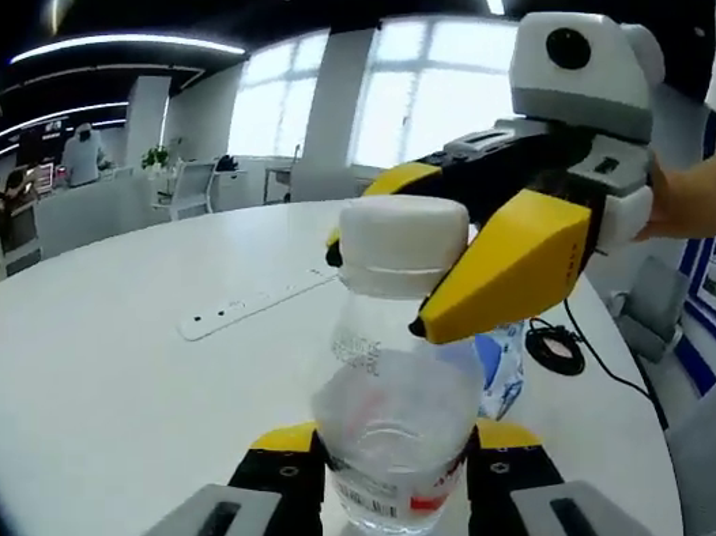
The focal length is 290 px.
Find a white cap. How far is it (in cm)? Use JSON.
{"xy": [402, 240], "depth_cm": 6.2}
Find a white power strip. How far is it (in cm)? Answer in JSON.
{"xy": [207, 321], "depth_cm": 29.4}
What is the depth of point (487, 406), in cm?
24.8
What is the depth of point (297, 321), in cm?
33.8
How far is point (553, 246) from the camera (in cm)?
5.9
